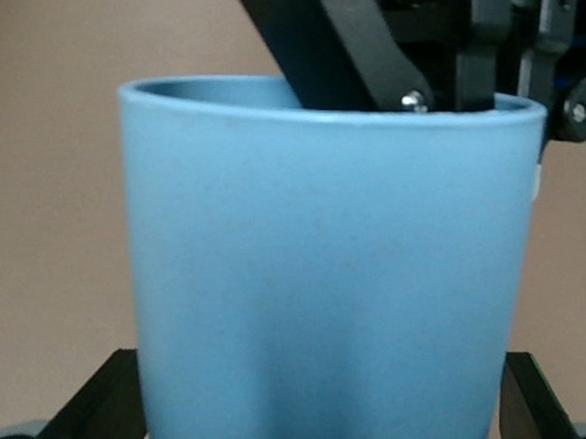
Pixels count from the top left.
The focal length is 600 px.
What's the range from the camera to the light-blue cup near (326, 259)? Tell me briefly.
I'd say 4.2 inches.

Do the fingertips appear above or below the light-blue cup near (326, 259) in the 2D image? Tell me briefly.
The fingertips appear below the light-blue cup near (326, 259) in the 2D image.

